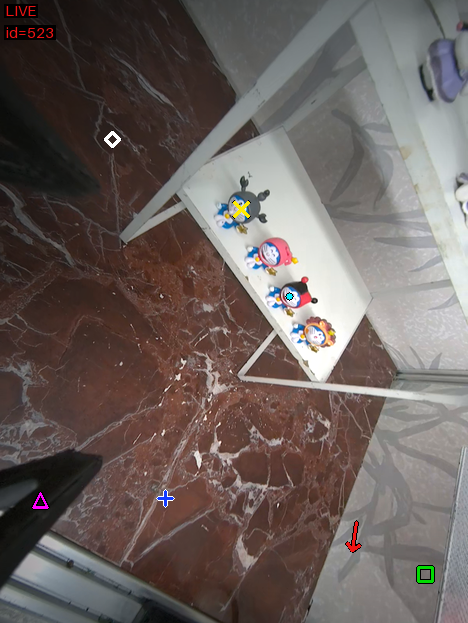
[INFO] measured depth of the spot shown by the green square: 491 millimeters
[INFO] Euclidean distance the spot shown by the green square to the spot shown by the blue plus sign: 528 millimeters
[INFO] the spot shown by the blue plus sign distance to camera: 365 millimeters
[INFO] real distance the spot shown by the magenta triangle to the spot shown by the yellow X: 240 millimeters
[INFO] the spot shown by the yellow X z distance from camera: 250 millimeters
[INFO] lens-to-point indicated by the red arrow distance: 578 millimeters
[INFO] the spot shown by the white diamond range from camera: 399 millimeters
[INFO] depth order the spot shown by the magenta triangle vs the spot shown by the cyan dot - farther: the spot shown by the cyan dot
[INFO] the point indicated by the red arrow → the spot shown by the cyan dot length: 674 millimeters
